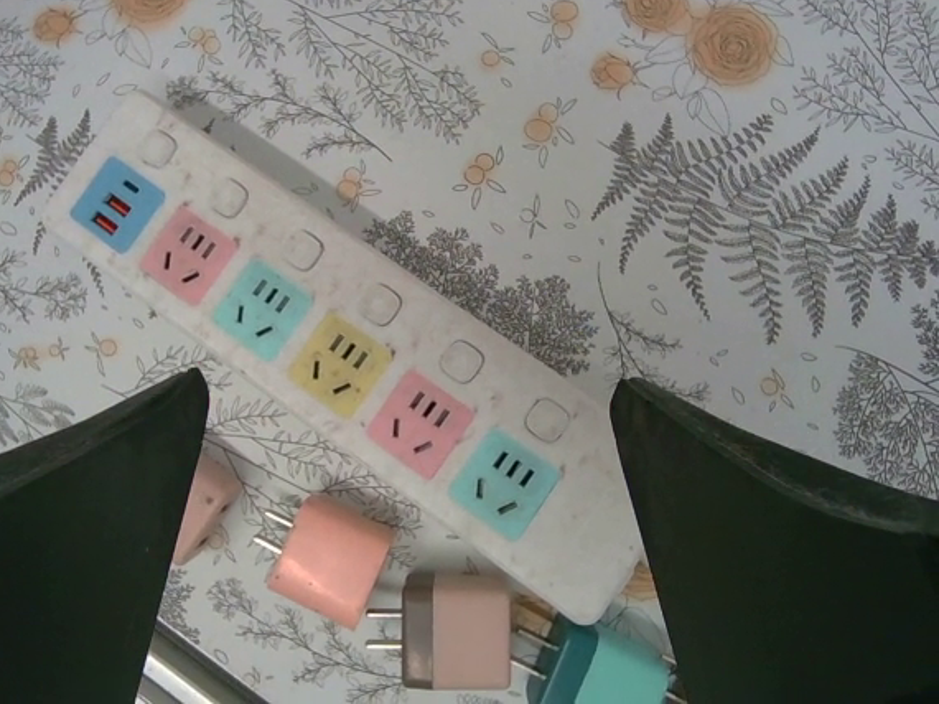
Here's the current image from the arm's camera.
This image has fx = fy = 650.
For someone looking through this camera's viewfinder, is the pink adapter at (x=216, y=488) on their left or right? Left.
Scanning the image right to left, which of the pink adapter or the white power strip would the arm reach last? The pink adapter.
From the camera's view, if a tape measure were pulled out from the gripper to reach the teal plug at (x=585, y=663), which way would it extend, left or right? Right.
